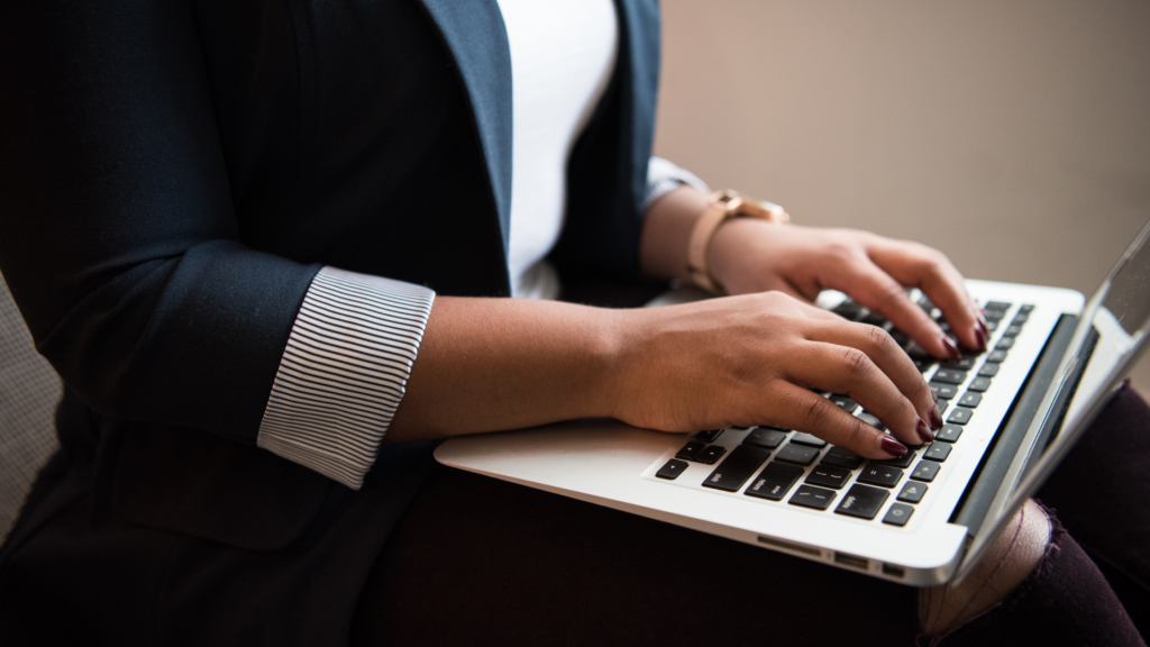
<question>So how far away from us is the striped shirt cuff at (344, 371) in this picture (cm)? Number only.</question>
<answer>38.3</answer>
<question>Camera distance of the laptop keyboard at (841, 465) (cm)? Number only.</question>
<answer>35.8</answer>
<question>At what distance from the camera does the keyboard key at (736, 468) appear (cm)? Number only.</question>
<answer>36.2</answer>
